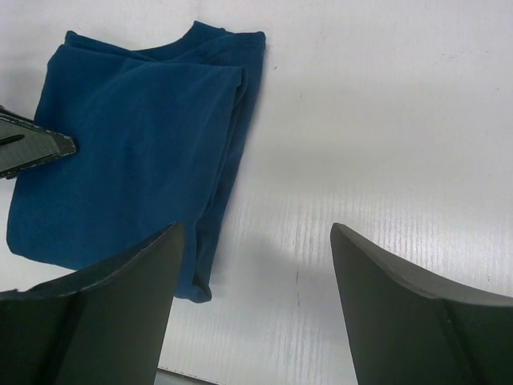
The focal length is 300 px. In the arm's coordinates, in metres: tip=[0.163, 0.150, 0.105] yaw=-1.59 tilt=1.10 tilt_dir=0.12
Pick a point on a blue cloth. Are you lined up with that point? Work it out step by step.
Blue cloth: pixel (157, 118)
Spot straight below the gripper: (287, 237)
Gap right in the picture ≈ -0.105 m
Gap up in the picture ≈ 0.100 m
Picture right, in the arm's axes = (cos(yaw), sin(yaw)) = (cos(-1.59), sin(-1.59)) = (-0.019, -1.000)
Picture up, in the arm's axes = (-sin(yaw), cos(yaw)) = (1.000, -0.019)
Move = gap right × picture right + gap up × picture up = -0.105 × (-0.019, -1.000) + 0.100 × (1.000, -0.019) = (0.102, 0.103) m
New position = tip + move = (0.163, 0.150) + (0.102, 0.103) = (0.265, 0.253) m
Length of the move = √(0.102² + 0.103²) = 0.145 m
Lined up (within 0.02 m)? 0.145 ≥ 0.02, so no
